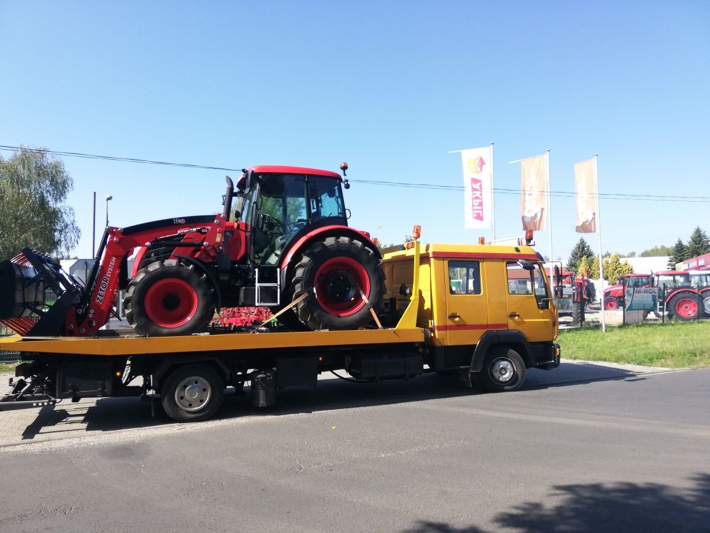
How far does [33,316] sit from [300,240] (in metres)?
3.90

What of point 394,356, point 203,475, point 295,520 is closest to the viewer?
point 295,520

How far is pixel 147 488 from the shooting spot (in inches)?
197

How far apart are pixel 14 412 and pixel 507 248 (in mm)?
8902

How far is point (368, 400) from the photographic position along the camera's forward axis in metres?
9.16

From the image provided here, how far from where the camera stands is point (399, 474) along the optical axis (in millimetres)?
5285

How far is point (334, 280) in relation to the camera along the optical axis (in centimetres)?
837

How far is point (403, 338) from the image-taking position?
28.5ft

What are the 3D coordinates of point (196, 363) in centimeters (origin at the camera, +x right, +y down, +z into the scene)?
(-228, 139, 765)

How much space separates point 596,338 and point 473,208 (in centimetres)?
588

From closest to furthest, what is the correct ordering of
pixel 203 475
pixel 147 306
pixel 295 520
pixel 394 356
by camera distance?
1. pixel 295 520
2. pixel 203 475
3. pixel 147 306
4. pixel 394 356

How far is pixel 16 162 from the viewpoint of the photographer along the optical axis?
102 ft

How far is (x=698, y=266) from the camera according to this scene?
31.8 meters

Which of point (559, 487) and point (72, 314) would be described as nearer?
point (559, 487)

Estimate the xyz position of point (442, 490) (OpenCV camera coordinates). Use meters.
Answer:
(0.80, 2.03, 4.83)

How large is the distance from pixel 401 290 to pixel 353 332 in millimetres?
1812

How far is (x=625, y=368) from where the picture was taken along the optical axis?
42.9 feet

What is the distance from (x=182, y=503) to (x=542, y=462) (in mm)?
3602

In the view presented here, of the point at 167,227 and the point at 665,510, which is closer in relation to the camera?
the point at 665,510

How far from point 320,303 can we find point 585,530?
5020 mm

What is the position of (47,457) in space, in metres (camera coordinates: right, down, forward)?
(-3.50, 2.17, 6.05)

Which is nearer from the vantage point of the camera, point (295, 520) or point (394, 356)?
point (295, 520)

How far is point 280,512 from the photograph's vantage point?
14.4ft
